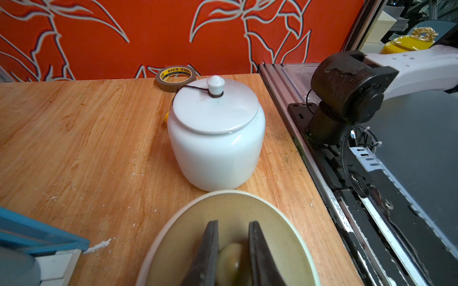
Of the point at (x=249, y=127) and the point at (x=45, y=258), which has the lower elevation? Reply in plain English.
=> It's the point at (x=45, y=258).
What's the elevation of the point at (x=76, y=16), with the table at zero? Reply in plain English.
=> Its height is 0.112 m.
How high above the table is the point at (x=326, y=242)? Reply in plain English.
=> It's 0.000 m up.
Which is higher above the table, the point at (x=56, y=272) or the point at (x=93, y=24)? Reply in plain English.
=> The point at (x=93, y=24) is higher.
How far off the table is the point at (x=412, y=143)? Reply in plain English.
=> Its height is 0.000 m.
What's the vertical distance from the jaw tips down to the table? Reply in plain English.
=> The drop is 0.120 m.
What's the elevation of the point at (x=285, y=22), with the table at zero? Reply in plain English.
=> It's 0.108 m up.
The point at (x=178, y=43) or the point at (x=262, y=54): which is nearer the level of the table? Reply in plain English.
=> The point at (x=262, y=54) is lower.
